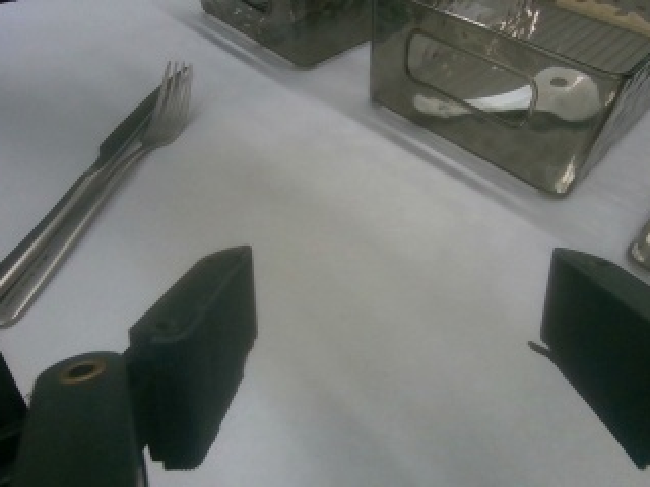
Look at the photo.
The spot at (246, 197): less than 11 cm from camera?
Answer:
nope
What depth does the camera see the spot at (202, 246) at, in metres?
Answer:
0.230
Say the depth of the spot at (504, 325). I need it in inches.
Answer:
7.6
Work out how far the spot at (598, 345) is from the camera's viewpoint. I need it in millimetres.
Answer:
81
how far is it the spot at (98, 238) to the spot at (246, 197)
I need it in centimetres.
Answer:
7.8
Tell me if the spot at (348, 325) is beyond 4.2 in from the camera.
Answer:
yep
